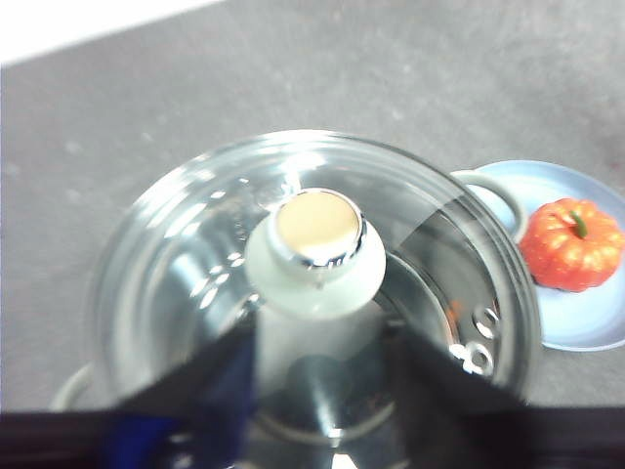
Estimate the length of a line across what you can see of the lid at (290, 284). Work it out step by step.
Actual span ≈ 25.0 cm
Endpoints: (111, 242), (538, 342)
Span in the image = √((538 − 111)² + (342 − 242)²) = 439 px
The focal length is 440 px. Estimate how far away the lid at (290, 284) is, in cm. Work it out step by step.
Distance from the camera = focal length × actual span ÷ span in the image = 440 × 25.0 ÷ 439 = 25.1 cm
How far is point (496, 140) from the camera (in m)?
0.513
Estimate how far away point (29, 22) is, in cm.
56.0
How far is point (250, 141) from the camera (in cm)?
30.9
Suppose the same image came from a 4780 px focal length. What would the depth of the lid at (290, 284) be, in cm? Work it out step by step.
Distance from the camera = focal length × actual span ÷ span in the image = 4780 × 25.0 ÷ 439 = 272.2 cm
